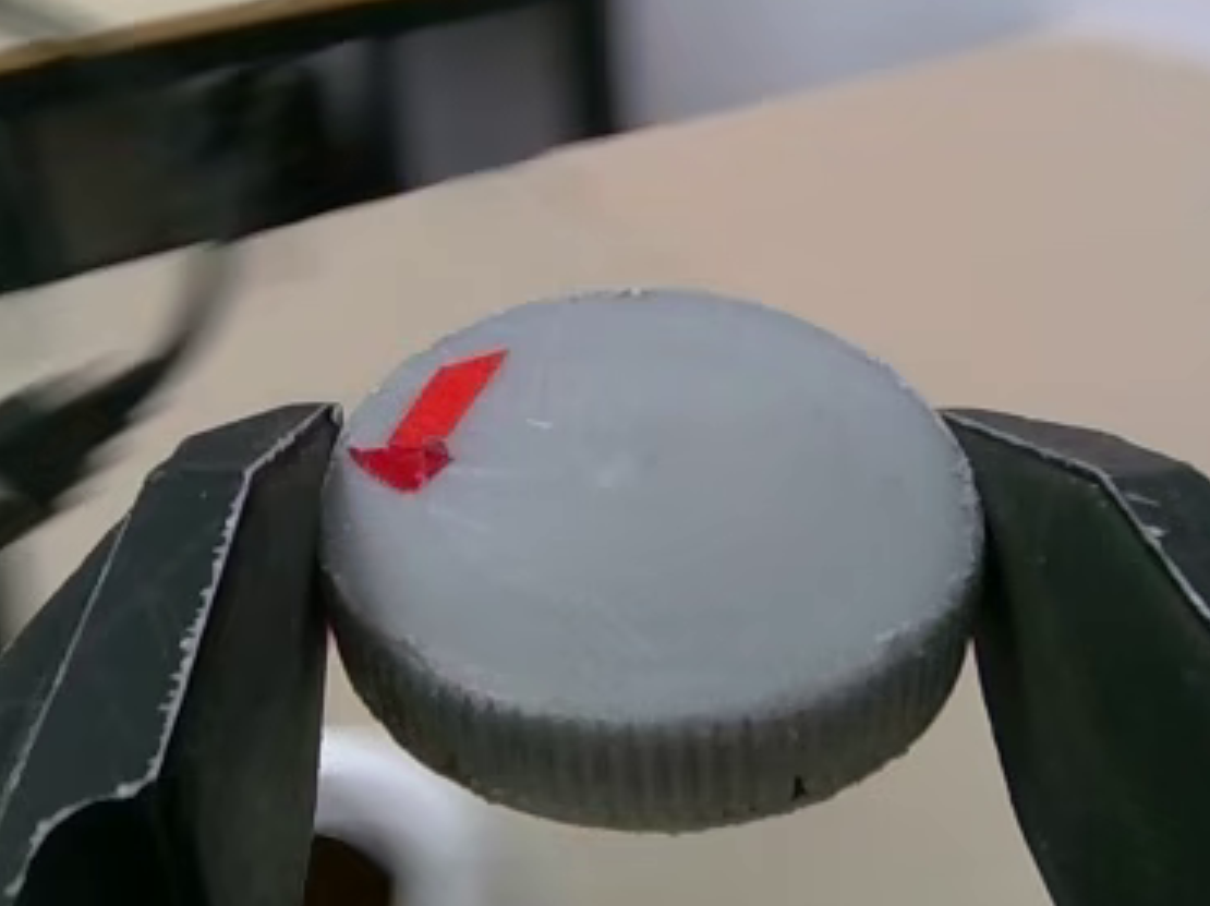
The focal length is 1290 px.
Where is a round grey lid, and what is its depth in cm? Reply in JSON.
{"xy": [652, 541], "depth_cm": 8.8}
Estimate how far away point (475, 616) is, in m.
0.084
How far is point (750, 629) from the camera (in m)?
0.082
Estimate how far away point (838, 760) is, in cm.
8.0
